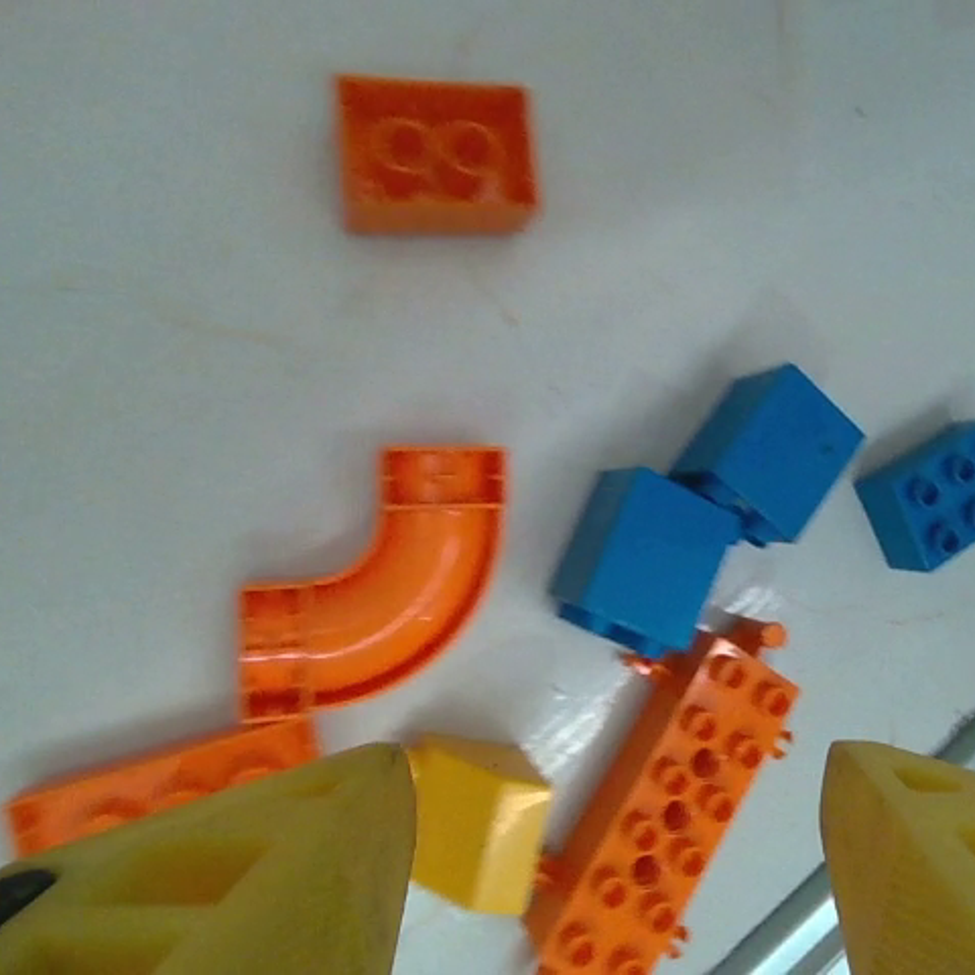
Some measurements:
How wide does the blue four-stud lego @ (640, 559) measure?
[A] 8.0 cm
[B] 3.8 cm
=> B
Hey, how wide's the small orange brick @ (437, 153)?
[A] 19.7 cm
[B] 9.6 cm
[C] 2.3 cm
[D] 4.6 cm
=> D
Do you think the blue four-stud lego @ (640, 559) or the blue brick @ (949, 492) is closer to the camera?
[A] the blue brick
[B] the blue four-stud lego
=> B
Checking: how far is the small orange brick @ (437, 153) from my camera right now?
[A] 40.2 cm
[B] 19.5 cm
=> B
